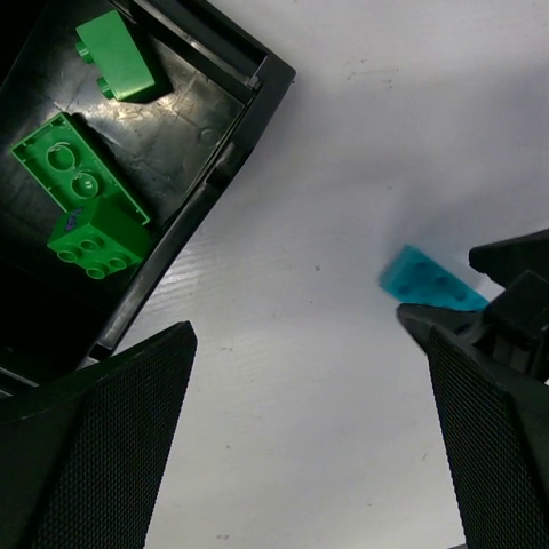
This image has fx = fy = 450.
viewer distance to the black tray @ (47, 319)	0.225 m.
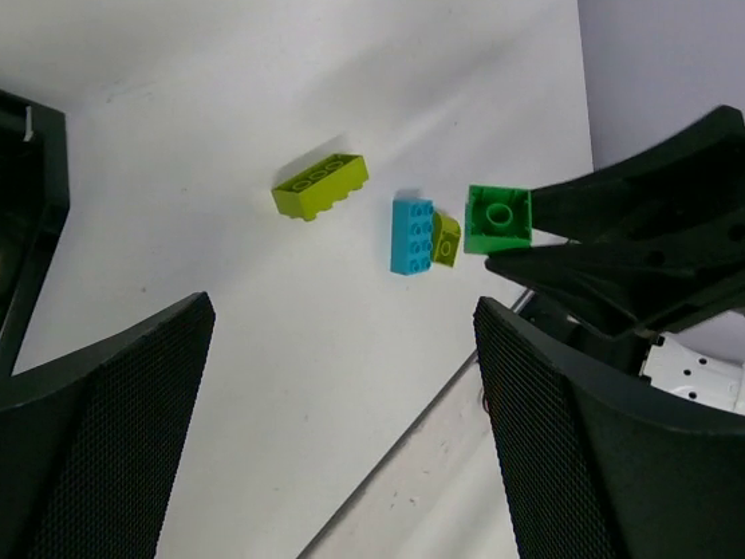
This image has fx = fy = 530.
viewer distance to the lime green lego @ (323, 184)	0.349 m.
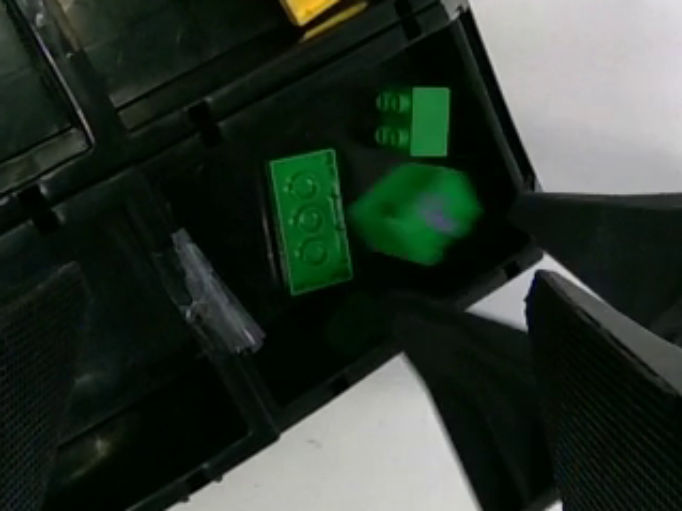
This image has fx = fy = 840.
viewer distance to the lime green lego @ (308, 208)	0.379 m.
